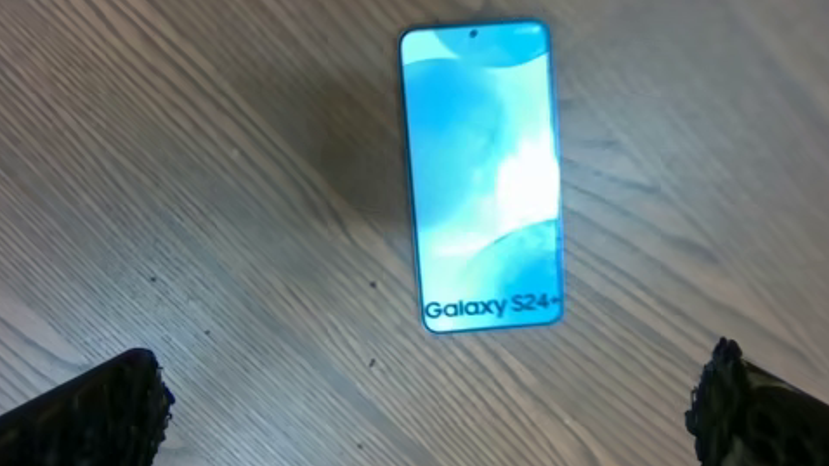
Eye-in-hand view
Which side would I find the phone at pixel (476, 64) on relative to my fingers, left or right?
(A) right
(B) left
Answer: A
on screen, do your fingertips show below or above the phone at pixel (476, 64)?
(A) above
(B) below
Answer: B
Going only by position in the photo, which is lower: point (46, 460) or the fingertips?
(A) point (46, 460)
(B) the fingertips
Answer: A
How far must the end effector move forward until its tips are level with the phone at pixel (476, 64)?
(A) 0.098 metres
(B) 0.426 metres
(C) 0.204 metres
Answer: C
